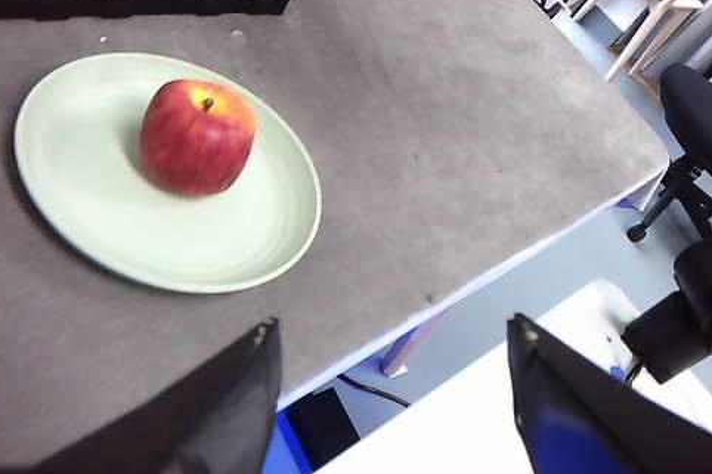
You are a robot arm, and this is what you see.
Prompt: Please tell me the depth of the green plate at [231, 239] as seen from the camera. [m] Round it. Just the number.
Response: 0.45

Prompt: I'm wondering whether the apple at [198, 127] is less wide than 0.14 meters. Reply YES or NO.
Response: YES

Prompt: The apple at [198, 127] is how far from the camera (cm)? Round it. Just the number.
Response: 41

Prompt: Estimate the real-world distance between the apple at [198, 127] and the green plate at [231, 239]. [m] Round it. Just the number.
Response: 0.08

